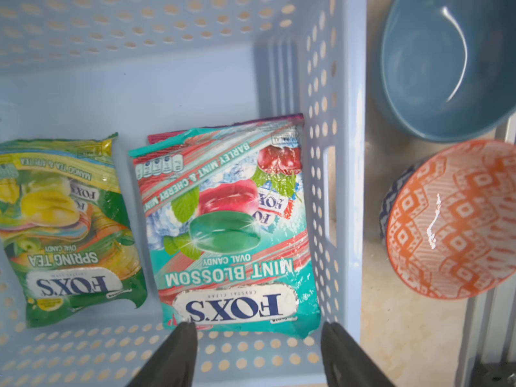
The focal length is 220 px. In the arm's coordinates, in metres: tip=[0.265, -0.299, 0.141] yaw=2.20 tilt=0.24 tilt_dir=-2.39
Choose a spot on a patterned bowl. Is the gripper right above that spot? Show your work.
Patterned bowl: at (467, 215)
Going straight down, the gripper lands at: (255, 249)
Offset right in the picture ~ 0.193 m
Offset up in the picture ~ 0.015 m
Picture right, in the arm's axes = (cos(yaw), sin(yaw)) = (cos(2.20), sin(2.20)) = (-0.589, 0.808)
Picture up, in the arm's axes = (-sin(yaw), cos(yaw)) = (-0.808, -0.589)
Move = offset right * picture right + offset up * picture up = 0.193 * (-0.589, 0.808) + 0.015 * (-0.808, -0.589) = (-0.126, 0.147) m
Target = tip + move = (0.265, -0.299) + (-0.126, 0.147) = (0.139, -0.152) m
Length of the move = sqrt((-0.126)**2 + 0.147**2) = 0.194 m
Lined up (within 0.02 m)? 0.194 >= 0.02, so no
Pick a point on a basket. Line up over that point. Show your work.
Basket: at (52, 69)
Going straight down, the gripper lands at: (255, 249)
Offset right in the picture ~ -0.166 m
Offset up in the picture ~ 0.133 m
Picture right, in the arm's axes = (cos(yaw), sin(yaw)) = (cos(2.20), sin(2.20)) = (-0.589, 0.808)
Picture up, in the arm's axes = (-sin(yaw), cos(yaw)) = (-0.808, -0.589)
Move = offset right * picture right + offset up * picture up = -0.166 * (-0.589, 0.808) + 0.133 * (-0.808, -0.589) = (-0.010, -0.212) m
Target = tip + move = (0.265, -0.299) + (-0.010, -0.212) = (0.255, -0.511) m
Length of the move = sqrt((-0.010)**2 + (-0.212)**2) = 0.212 m
Lined up before the move (within 0.02 m)? 0.212 >= 0.02, so no
